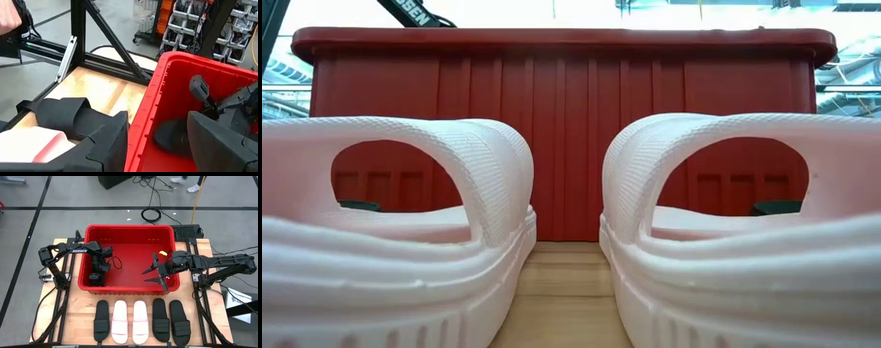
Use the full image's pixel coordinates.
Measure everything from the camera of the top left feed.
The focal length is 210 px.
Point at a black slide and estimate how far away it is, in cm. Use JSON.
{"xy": [170, 135], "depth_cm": 47.3}
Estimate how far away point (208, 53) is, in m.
0.565
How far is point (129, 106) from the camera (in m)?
0.587
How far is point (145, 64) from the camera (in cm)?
74.3
